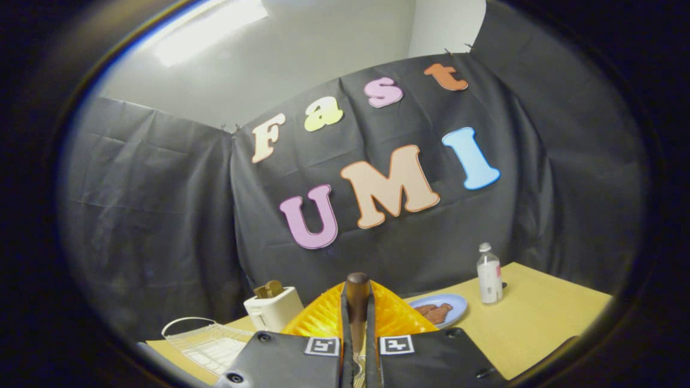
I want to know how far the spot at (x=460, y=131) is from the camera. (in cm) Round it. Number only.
70
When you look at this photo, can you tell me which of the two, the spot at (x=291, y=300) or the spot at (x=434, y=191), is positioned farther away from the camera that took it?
spot at (x=434, y=191)
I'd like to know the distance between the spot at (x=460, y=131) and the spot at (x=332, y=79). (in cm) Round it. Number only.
88
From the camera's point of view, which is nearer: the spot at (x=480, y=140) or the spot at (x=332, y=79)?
spot at (x=480, y=140)
